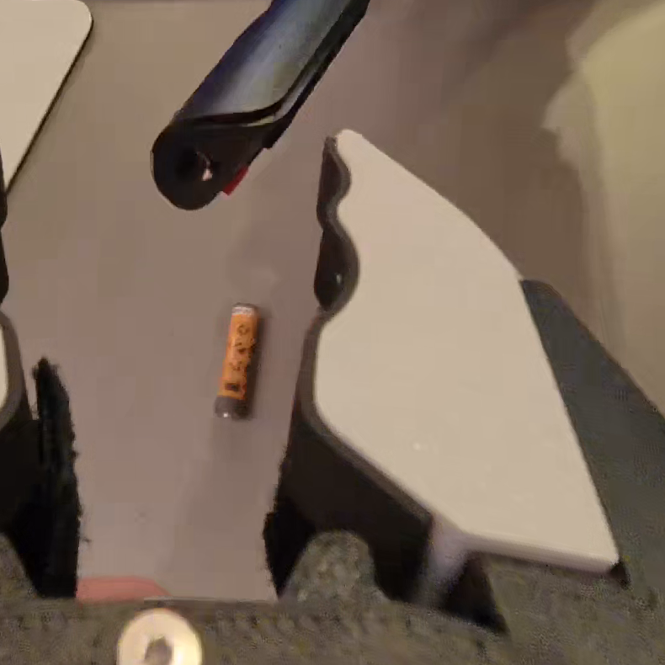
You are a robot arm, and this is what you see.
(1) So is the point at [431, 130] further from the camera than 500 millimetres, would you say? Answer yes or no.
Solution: No
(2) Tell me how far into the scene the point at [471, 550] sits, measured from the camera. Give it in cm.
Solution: About 7.0 centimetres
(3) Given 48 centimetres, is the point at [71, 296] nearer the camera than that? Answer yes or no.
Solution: Yes
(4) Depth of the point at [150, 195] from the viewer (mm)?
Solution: About 305 millimetres
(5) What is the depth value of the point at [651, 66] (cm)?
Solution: About 29.9 centimetres
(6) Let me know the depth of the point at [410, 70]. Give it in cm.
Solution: About 31.3 centimetres
